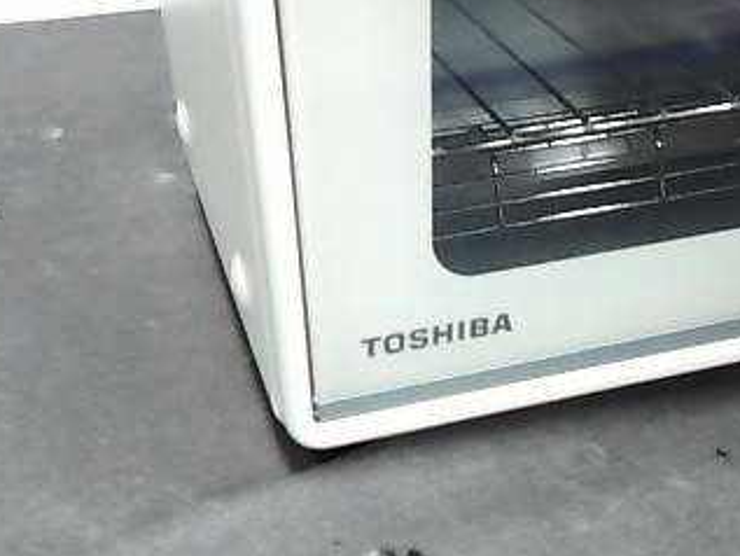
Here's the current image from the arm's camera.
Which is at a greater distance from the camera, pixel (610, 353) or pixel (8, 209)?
pixel (8, 209)
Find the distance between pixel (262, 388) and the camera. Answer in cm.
34.2 cm
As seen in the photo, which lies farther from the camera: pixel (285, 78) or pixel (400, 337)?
pixel (400, 337)
